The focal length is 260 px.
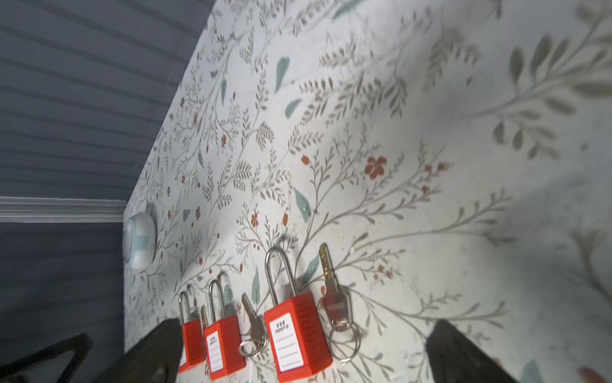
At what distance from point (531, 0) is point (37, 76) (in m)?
0.630

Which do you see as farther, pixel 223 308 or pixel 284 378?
pixel 223 308

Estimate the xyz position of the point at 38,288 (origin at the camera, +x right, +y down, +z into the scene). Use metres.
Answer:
(-0.639, 0.217, 0.625)

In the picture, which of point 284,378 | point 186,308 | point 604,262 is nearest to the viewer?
point 604,262

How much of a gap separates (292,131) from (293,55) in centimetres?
6.4

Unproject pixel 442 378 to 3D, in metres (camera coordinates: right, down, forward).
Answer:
(0.047, 0.059, 0.089)

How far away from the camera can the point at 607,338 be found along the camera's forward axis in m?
0.090

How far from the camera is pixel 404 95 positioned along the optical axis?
0.147m

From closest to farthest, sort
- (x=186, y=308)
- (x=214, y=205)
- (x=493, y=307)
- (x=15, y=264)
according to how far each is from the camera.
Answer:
(x=493, y=307) → (x=214, y=205) → (x=186, y=308) → (x=15, y=264)

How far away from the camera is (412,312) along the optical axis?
13.8 centimetres

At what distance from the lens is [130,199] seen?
2.239 feet

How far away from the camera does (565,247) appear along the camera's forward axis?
0.321 feet

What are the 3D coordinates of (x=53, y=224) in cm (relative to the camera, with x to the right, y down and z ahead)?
(-67.5, 8.3, 69.5)

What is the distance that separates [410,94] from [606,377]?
0.431ft

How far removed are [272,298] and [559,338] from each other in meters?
0.177

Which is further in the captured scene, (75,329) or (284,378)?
(75,329)

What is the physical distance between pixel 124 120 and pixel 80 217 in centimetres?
37.4

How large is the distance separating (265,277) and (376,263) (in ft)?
0.387

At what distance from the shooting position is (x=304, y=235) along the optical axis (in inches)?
7.98

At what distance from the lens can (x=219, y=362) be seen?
248mm

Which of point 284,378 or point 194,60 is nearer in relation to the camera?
point 284,378

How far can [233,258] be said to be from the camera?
0.921ft

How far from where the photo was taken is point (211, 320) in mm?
308
